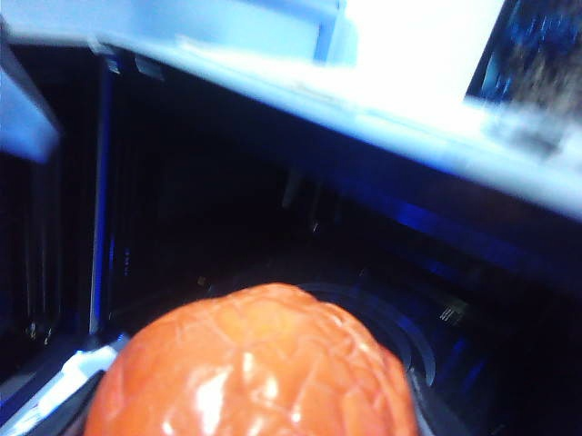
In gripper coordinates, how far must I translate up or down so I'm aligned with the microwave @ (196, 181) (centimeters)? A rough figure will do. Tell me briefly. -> Shift 9 cm down.
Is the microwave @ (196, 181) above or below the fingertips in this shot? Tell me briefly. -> In the shot, the microwave @ (196, 181) is above the fingertips.
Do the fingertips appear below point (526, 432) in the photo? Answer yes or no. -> No.
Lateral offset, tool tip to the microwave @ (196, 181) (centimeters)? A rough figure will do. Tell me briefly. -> Close to 9 cm to the left.
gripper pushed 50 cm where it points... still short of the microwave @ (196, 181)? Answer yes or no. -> no
